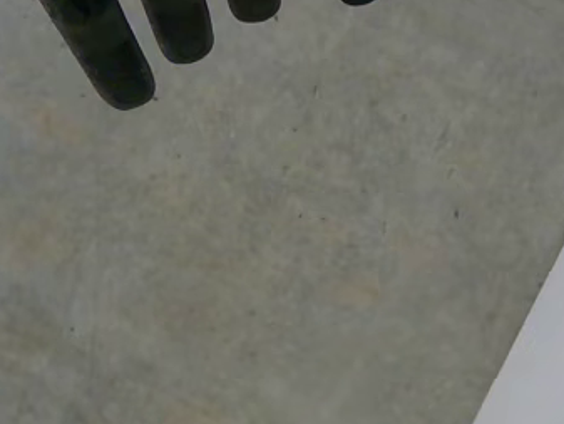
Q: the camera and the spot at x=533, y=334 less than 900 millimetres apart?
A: Yes.
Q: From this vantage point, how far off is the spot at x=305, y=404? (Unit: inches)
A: 22.3
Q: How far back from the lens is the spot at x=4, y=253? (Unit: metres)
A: 0.577
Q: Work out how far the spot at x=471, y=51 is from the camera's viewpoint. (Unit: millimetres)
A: 573
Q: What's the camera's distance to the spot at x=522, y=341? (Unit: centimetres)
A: 54.2
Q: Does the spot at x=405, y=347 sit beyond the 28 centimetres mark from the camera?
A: Yes.
